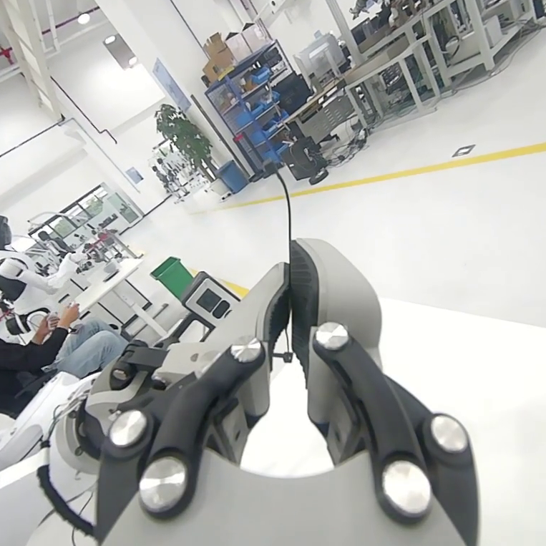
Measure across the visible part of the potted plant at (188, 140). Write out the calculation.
Actual span ≈ 123.6 cm
Endpoints: (158, 110), (215, 168)
Span in the image = √((215 - 158)² + (168 - 110)²) = 81 px
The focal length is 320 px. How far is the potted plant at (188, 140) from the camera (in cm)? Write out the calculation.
Depth = focal length × actual span / span in the image = 320 × 123.6 / 81 = 488.3 cm
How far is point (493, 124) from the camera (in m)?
2.279
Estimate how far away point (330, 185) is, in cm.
323.2
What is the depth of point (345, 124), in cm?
439.2
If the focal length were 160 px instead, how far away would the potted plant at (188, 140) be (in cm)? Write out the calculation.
Depth = focal length × actual span / span in the image = 160 × 123.6 / 81 = 244.1 cm
